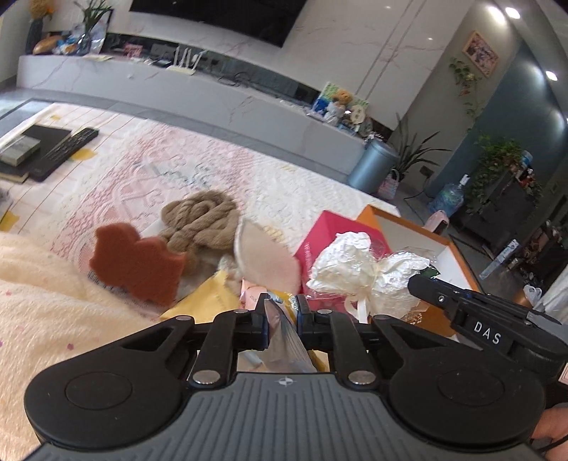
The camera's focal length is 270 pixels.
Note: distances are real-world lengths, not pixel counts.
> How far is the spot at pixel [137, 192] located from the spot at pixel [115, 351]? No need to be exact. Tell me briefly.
About 43 cm apart.
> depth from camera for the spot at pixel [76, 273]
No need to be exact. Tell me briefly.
Approximately 21 cm.
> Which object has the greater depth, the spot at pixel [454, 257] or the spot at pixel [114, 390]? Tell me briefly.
The spot at pixel [454, 257].
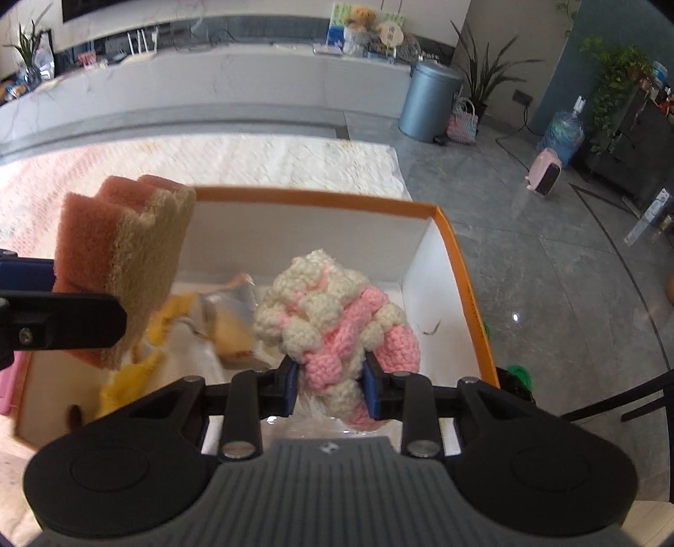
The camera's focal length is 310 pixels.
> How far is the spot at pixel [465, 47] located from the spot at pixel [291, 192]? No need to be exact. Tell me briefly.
About 186 cm apart.
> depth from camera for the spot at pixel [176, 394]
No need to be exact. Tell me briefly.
Approximately 8 cm.
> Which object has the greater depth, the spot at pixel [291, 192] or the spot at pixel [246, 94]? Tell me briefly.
The spot at pixel [246, 94].
